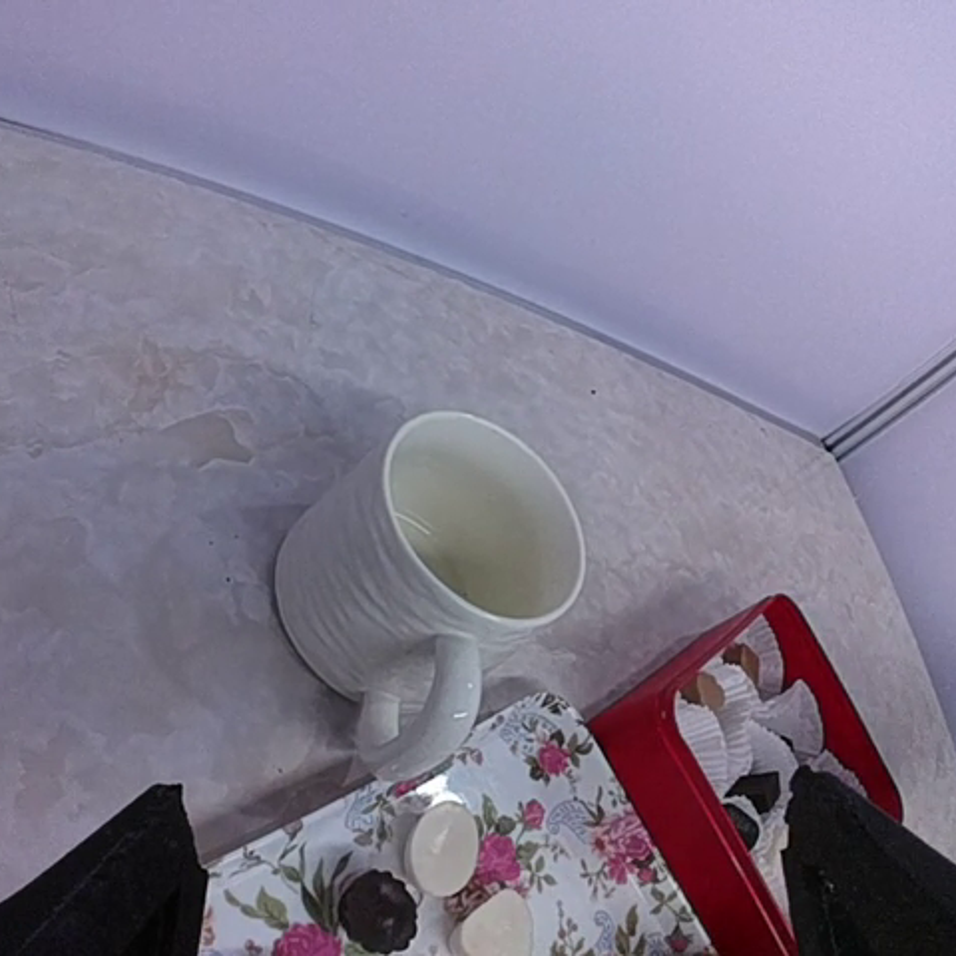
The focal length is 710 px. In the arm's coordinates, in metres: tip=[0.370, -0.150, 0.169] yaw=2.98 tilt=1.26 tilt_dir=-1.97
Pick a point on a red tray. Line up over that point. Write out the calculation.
Red tray: pixel (654, 765)
Spot straight below the gripper: (211, 900)
Error right in the picture ~ 0.178 m
Error up in the picture ~ 0.073 m
Picture right, in the arm's axes = (cos(yaw), sin(yaw)) = (cos(2.98), sin(2.98)) = (-0.987, 0.161)
Picture up, in the arm's axes = (-sin(yaw), cos(yaw)) = (-0.161, -0.987)
Move = error right * picture right + error up * picture up = 0.178 * (-0.987, 0.161) + 0.073 * (-0.161, -0.987) = (-0.187, -0.043) m
Goal = tip + move = (0.370, -0.150) + (-0.187, -0.043) = (0.183, -0.193) m
Distance to move = sqrt((-0.187)**2 + (-0.043)**2) = 0.192 m
Lined up before the move (within 0.02 m)? 0.192 >= 0.02, so no
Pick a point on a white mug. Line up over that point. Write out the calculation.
White mug: pixel (447, 546)
Spot straight below the gripper: (211, 900)
Error right in the picture ~ 0.070 m
Error up in the picture ~ 0.158 m
Picture right, in the arm's axes = (cos(yaw), sin(yaw)) = (cos(2.98), sin(2.98)) = (-0.987, 0.161)
Picture up, in the arm's axes = (-sin(yaw), cos(yaw)) = (-0.161, -0.987)
Move = error right * picture right + error up * picture up = 0.070 * (-0.987, 0.161) + 0.158 * (-0.161, -0.987) = (-0.095, -0.145) m
Goal = tip + move = (0.370, -0.150) + (-0.095, -0.145) = (0.275, -0.295) m
Distance to move = sqrt((-0.095)**2 + (-0.145)**2) = 0.173 m
Lined up before the move (within 0.02 m)? 0.173 >= 0.02, so no
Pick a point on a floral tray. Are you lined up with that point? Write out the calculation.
Floral tray: pixel (566, 841)
Spot straight below the gripper: (211, 900)
Error right in the picture ~ 0.154 m
Error up in the picture ~ 0.043 m
Picture right, in the arm's axes = (cos(yaw), sin(yaw)) = (cos(2.98), sin(2.98)) = (-0.987, 0.161)
Picture up, in the arm's axes = (-sin(yaw), cos(yaw)) = (-0.161, -0.987)
Move = error right * picture right + error up * picture up = 0.154 * (-0.987, 0.161) + 0.043 * (-0.161, -0.987) = (-0.159, -0.018) m
Goal = tip + move = (0.370, -0.150) + (-0.159, -0.018) = (0.211, -0.168) m
Distance to move = sqrt((-0.159)**2 + (-0.018)**2) = 0.160 m
Lined up (within 0.02 m)? 0.160 >= 0.02, so no
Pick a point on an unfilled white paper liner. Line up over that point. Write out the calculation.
Unfilled white paper liner: pixel (791, 716)
Spot straight below the gripper: (211, 900)
Error right in the picture ~ 0.336 m
Error up in the picture ~ 0.130 m
Picture right, in the arm's axes = (cos(yaw), sin(yaw)) = (cos(2.98), sin(2.98)) = (-0.987, 0.161)
Picture up, in the arm's axes = (-sin(yaw), cos(yaw)) = (-0.161, -0.987)
Move = error right * picture right + error up * picture up = 0.336 * (-0.987, 0.161) + 0.130 * (-0.161, -0.987) = (-0.353, -0.074) m
Goal = tip + move = (0.370, -0.150) + (-0.353, -0.074) = (0.017, -0.224) m
Distance to move = sqrt((-0.353)**2 + (-0.074)**2) = 0.361 m
Lined up before the move (within 0.02 m)? 0.361 >= 0.02, so no
